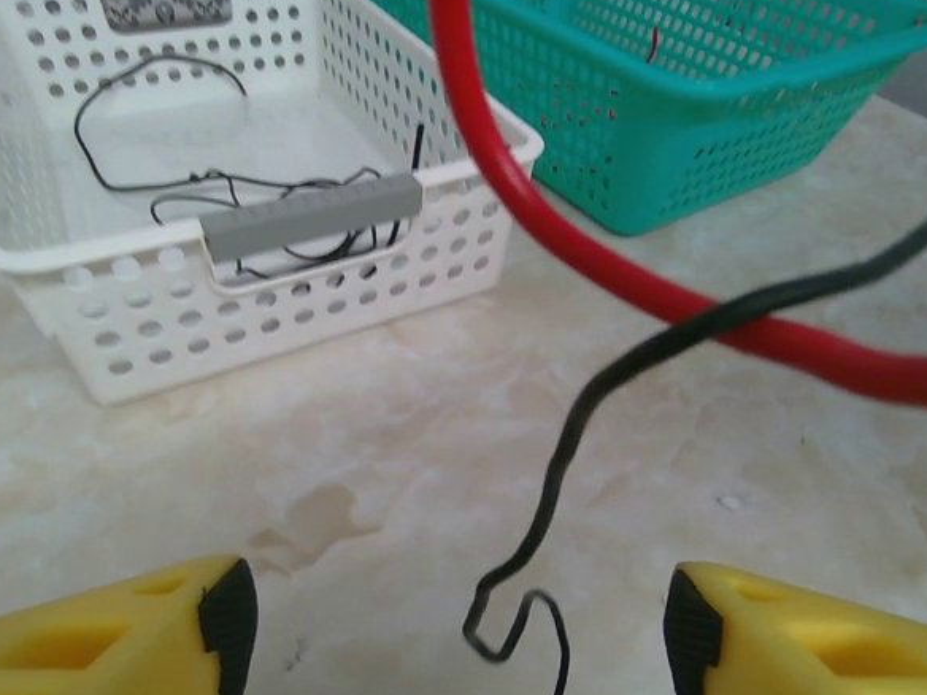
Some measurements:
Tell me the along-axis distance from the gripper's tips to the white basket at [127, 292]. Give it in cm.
13.2 cm from the fingertips.

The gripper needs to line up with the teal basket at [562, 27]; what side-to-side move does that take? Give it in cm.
It comes to 4.9 cm right.

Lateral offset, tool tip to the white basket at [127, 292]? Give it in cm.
Roughly 11.4 cm left.

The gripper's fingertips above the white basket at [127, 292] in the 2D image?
No.

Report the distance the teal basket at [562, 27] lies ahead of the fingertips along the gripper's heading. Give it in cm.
Around 27.0 cm to go.

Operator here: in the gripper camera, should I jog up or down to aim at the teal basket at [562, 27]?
The answer is up.

